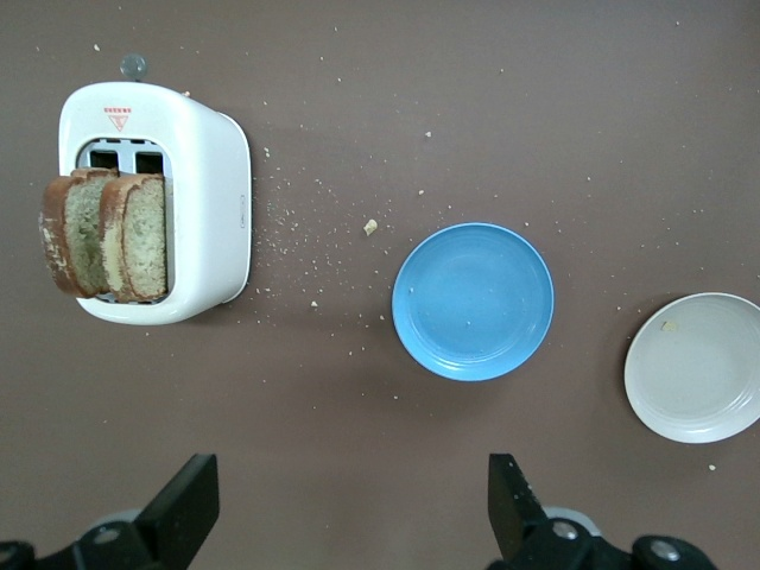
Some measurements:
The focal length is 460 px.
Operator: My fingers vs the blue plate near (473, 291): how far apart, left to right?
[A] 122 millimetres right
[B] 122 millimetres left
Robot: [A] 122 millimetres right
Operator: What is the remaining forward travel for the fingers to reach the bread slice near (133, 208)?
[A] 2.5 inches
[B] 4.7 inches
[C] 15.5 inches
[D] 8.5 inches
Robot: [D] 8.5 inches
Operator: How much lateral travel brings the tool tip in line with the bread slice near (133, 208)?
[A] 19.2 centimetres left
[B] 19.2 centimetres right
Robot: [A] 19.2 centimetres left
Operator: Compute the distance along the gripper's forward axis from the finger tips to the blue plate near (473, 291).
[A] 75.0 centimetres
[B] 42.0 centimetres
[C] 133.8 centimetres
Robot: [B] 42.0 centimetres
